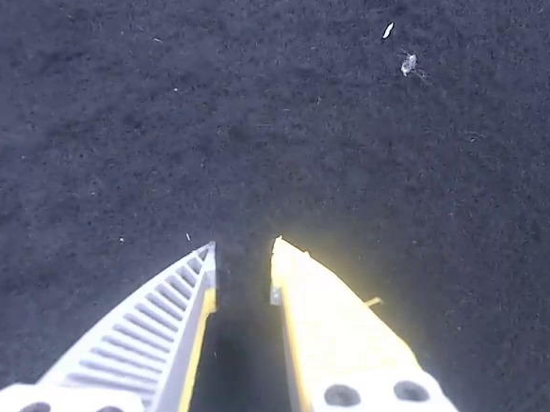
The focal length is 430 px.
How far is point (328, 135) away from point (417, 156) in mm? ~40 mm
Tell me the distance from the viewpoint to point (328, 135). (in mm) ~168 mm
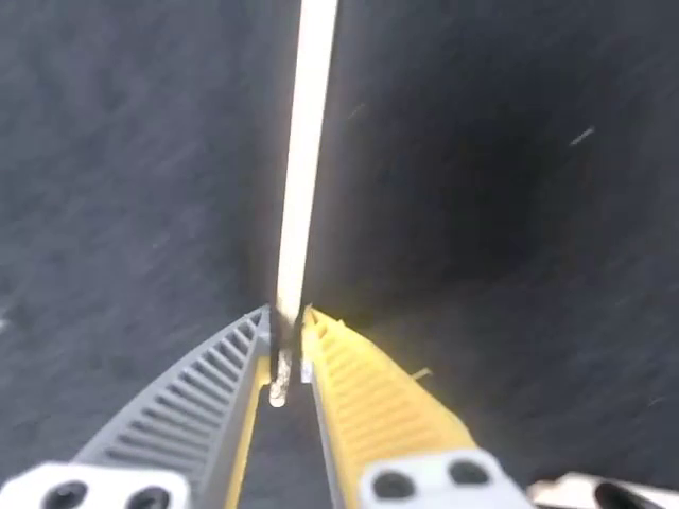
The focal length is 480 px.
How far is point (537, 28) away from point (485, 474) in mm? ~85 mm
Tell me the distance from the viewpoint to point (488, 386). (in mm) ~148 mm
